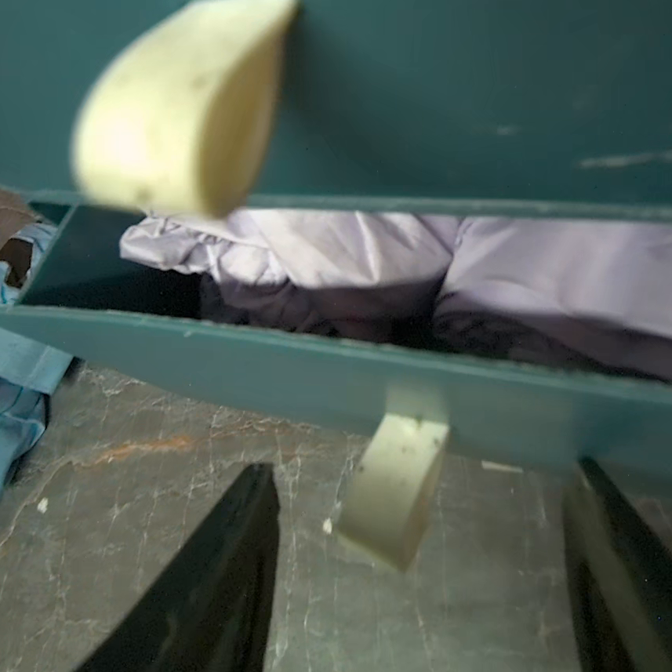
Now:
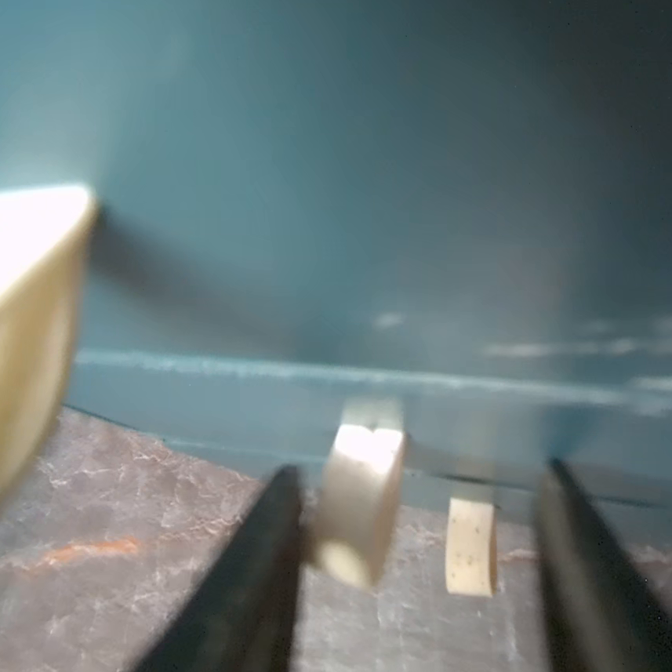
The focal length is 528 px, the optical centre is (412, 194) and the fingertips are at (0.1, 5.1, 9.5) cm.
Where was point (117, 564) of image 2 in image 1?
[171, 459]
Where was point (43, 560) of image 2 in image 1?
[101, 458]
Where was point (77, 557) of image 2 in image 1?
[133, 455]
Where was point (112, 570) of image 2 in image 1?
[167, 464]
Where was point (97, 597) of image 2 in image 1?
[155, 487]
